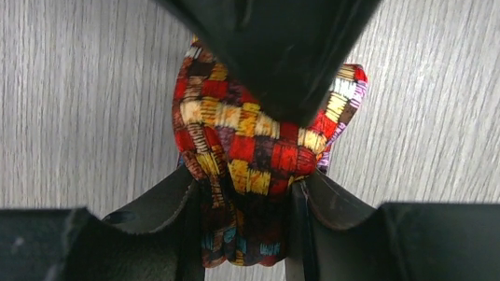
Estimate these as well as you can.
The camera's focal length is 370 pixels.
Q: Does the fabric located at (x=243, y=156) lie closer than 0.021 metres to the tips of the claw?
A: no
